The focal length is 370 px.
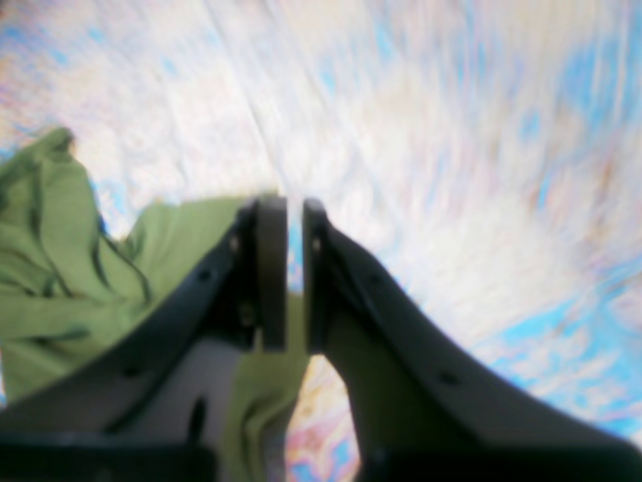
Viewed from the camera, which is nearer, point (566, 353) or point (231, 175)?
point (566, 353)

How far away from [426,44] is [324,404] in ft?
1.26

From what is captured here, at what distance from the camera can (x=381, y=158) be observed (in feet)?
1.21

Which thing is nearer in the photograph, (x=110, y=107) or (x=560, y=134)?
(x=560, y=134)

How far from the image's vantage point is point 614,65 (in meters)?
0.36

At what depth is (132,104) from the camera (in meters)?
0.48

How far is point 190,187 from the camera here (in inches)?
15.76

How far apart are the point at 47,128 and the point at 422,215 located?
53.7 centimetres

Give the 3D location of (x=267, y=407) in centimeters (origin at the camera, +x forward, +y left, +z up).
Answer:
(29.1, 4.3, -13.3)

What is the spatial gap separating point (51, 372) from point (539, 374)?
41.7 cm

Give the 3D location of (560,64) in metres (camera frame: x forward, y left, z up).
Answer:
(0.370, -0.228, 0.169)

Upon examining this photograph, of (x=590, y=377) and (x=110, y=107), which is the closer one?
(x=590, y=377)

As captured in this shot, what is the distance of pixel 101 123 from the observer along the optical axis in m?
0.48

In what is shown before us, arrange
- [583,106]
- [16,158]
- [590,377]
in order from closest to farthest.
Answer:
[590,377], [583,106], [16,158]

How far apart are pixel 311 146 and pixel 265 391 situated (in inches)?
9.63

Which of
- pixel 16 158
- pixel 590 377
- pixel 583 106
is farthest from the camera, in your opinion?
pixel 16 158

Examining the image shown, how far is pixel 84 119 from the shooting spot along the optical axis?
1.607ft

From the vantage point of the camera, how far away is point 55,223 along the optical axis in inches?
15.96

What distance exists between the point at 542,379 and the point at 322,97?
1.097ft

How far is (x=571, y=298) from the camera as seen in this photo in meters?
0.28

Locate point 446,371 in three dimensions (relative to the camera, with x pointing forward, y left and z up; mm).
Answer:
(59, -19, -20)

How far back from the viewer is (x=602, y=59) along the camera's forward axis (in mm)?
364

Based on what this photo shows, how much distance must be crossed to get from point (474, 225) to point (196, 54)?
1.400 ft
